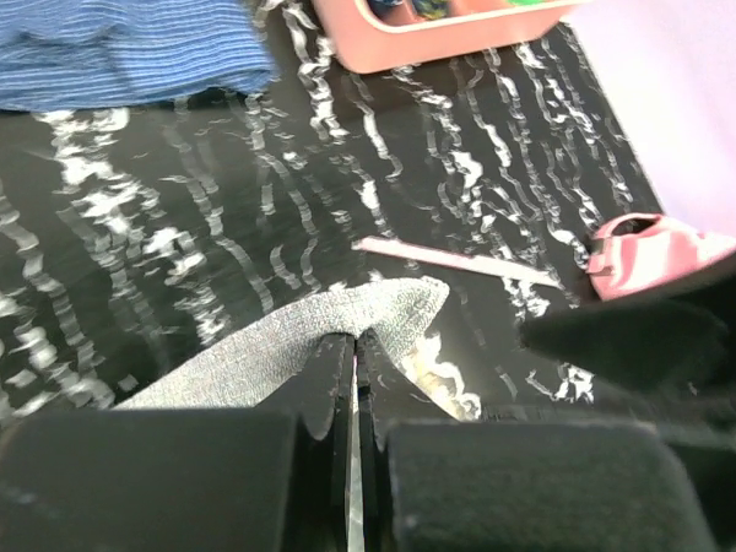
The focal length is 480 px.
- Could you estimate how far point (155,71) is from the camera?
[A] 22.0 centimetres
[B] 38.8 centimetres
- [B] 38.8 centimetres
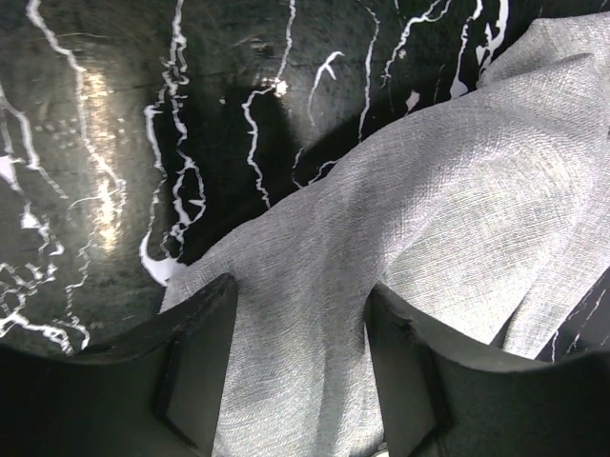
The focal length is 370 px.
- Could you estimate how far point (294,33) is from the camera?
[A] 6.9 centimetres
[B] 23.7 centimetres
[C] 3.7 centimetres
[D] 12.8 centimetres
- [D] 12.8 centimetres
